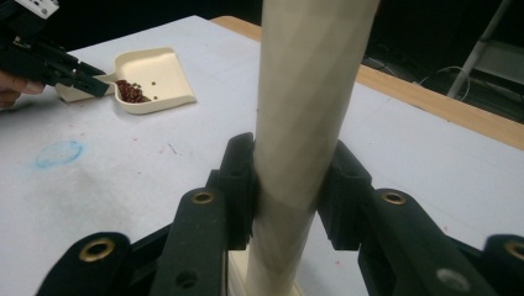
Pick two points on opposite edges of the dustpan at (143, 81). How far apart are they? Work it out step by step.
Actual size ≈ 11.8 cm
Edges: (107, 91), (182, 71)
Size in the image = √((182 - 107)² + (91 - 71)²) = 78 px
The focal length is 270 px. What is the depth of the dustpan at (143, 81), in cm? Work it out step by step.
Depth = focal length · actual size / size in the image = 270 · 11.8 / 78 = 40.8 cm
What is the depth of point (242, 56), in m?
0.495
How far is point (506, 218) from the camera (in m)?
0.247
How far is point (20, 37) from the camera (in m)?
0.309
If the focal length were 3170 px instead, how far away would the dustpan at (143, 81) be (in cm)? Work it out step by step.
Depth = focal length · actual size / size in the image = 3170 · 11.8 / 78 = 479.6 cm
